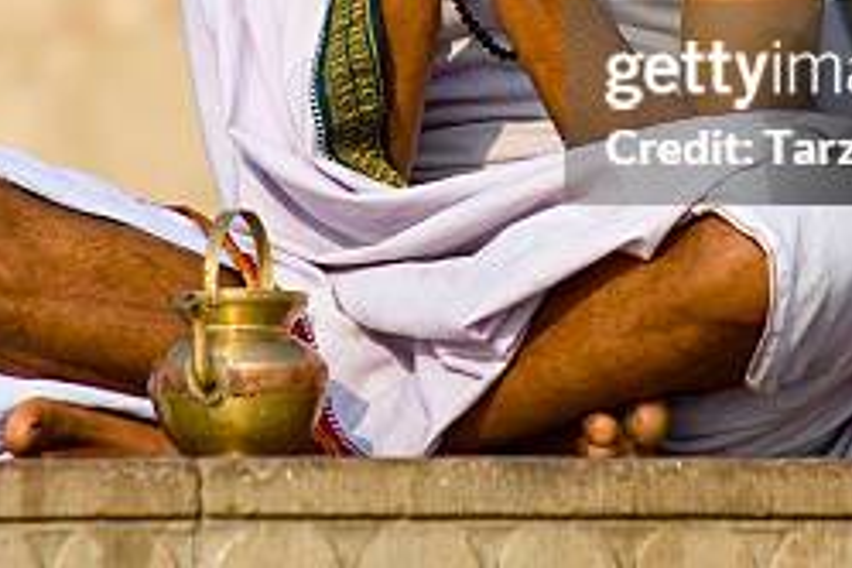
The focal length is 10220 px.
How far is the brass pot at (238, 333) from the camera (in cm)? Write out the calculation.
Endpoints: (237, 210), (237, 456)
True size ≈ 26.4 cm
Apparent size = 456 - 210 = 246 px
Depth = focal length · true size / apparent size = 10220 · 26.4 / 246 = 1096.8 cm
